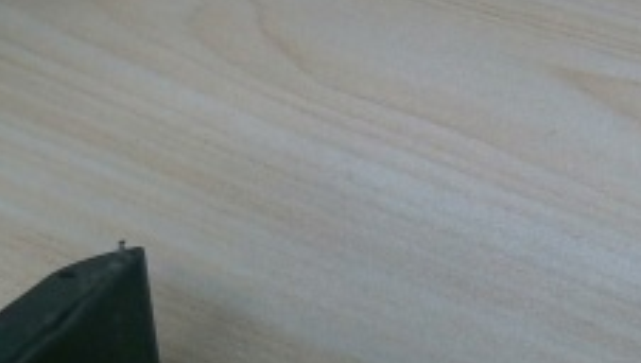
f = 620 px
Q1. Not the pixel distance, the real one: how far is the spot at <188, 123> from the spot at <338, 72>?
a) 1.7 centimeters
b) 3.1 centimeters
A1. b)

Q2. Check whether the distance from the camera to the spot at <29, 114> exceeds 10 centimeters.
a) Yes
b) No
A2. a)

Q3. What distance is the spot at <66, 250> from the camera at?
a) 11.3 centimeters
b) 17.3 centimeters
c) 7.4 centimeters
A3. a)

